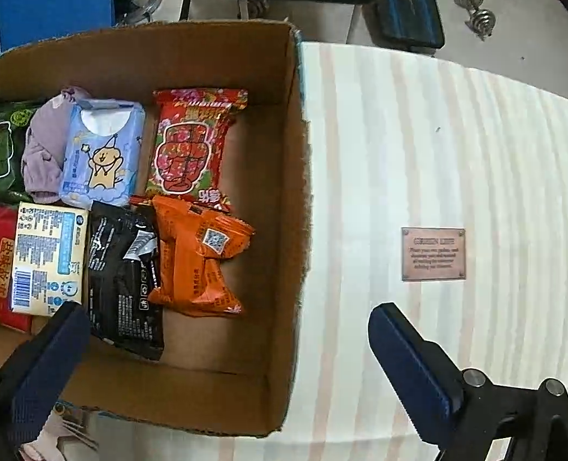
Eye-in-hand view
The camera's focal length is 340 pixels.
Find the striped tabletop and give the pixel. Write 'skip' for anything that's not in the picture.
=> (449,144)
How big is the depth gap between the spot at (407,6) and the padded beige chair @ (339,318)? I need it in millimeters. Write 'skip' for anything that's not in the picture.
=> skip
Where in the image do you see an orange bag, and how far from the camera (in millimeters)? Write 'skip' for anything that's not in the picture.
=> (203,259), 252 mm
